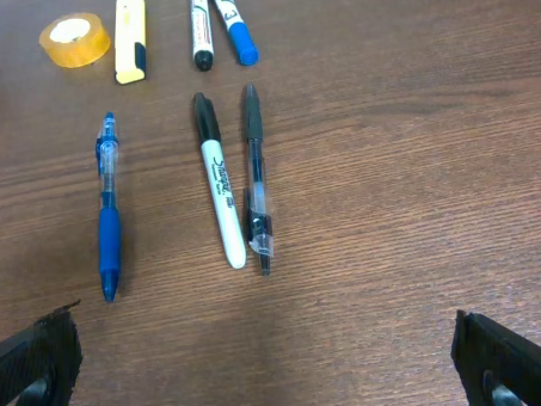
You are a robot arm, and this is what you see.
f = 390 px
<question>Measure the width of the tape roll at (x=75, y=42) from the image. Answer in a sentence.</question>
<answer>The physical width of the tape roll at (x=75, y=42) comes out to 2 in.</answer>
